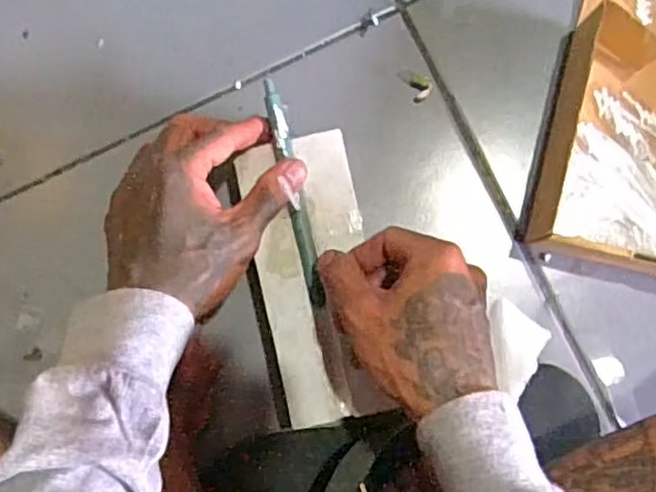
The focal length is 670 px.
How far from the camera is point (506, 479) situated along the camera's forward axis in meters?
0.29

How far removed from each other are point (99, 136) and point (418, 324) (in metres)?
0.28

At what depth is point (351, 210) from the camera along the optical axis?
1.397 ft

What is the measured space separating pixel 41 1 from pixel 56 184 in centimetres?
13.3

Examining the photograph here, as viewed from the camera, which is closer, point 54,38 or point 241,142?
point 241,142

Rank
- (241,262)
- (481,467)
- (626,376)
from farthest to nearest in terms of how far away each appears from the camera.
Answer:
(626,376) > (241,262) > (481,467)

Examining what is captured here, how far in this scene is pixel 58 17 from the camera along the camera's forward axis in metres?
0.47

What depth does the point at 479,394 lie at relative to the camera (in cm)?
30.8

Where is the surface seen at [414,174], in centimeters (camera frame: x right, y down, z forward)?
(6.1, -5.1, 48.0)

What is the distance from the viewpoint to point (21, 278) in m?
0.46

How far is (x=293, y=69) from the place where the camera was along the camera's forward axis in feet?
1.53

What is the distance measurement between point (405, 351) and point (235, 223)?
121mm

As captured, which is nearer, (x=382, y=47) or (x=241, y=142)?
(x=241, y=142)

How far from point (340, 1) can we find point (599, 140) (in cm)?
20.2

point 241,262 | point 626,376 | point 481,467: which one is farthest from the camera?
point 626,376

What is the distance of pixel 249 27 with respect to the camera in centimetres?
47.1

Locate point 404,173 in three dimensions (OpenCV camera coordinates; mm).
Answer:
(55, -52, 482)

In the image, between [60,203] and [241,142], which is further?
[60,203]

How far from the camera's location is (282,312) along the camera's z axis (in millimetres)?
417

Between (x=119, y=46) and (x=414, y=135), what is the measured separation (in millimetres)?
221

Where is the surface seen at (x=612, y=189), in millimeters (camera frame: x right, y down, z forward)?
(193, -39, 462)

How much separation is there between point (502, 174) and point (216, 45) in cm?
22.0

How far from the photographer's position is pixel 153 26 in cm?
47.5
